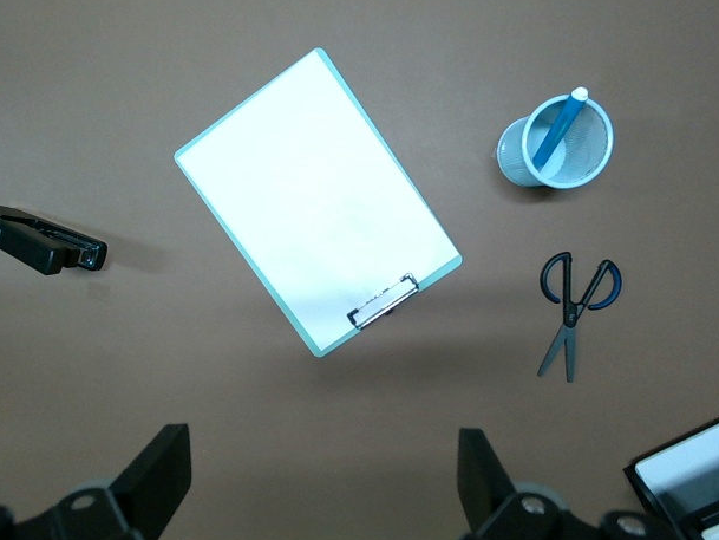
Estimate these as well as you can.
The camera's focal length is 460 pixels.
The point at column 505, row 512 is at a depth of 10 centimetres.
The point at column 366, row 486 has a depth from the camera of 60 centimetres.
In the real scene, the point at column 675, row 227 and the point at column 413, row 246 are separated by 32 centimetres, point to point.
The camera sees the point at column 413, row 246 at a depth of 56 centimetres.
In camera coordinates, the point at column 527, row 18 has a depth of 52 centimetres.
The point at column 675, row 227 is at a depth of 55 centimetres.
